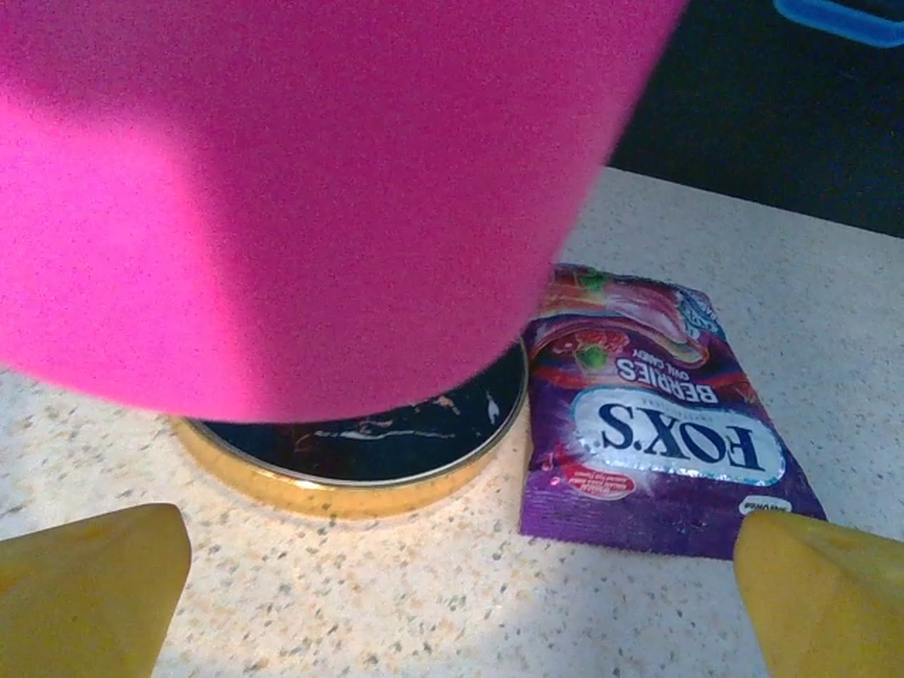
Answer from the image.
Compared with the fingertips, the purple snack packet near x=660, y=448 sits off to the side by 79 millimetres right.
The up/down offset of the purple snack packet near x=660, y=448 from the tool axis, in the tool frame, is 65 millimetres down.
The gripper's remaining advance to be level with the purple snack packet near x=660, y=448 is 108 millimetres.
